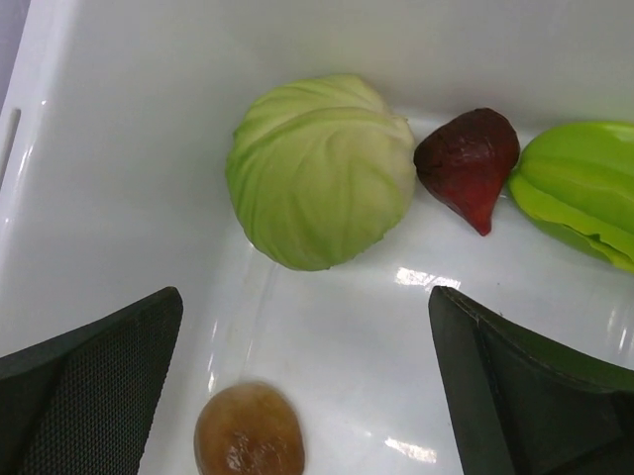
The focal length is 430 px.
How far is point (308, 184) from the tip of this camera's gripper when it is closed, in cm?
5.8

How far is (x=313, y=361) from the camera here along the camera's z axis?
26.6 centimetres

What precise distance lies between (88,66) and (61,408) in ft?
0.456

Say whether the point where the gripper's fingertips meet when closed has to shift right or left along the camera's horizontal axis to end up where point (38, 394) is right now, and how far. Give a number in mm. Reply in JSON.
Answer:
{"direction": "left", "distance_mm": 44}

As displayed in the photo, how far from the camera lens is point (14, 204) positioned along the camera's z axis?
166 millimetres

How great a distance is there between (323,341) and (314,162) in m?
0.125

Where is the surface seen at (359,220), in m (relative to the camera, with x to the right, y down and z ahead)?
(0.019, -0.008, 0.194)

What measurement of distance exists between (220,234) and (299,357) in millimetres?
93

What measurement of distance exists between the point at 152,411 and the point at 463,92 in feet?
0.594

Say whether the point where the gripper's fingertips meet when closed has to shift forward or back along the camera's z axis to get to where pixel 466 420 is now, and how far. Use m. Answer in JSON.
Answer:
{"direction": "back", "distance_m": 0.036}

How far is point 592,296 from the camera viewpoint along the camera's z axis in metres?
0.215

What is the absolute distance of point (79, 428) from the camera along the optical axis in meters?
0.087

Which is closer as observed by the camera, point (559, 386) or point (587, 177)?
point (559, 386)

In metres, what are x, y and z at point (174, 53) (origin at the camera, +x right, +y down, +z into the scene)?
(-0.062, -0.080, 0.187)

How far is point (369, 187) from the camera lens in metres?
0.189

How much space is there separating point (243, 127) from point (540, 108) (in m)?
0.138

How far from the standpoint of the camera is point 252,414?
25.5 cm

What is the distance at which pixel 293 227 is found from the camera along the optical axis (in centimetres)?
19.7

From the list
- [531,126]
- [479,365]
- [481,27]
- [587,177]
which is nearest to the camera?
[479,365]

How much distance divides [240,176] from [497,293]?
15.0cm

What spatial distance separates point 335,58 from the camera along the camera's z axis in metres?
0.198

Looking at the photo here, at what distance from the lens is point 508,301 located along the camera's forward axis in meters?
0.230

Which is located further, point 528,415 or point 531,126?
point 531,126

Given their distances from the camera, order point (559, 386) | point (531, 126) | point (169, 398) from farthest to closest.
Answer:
1. point (169, 398)
2. point (531, 126)
3. point (559, 386)

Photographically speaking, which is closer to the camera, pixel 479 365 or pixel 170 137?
pixel 479 365

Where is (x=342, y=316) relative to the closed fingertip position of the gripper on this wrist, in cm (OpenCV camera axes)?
(2.0, 2.8, 11.3)

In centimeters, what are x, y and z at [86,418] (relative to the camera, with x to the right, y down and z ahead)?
(-4.8, 3.8, 9.0)
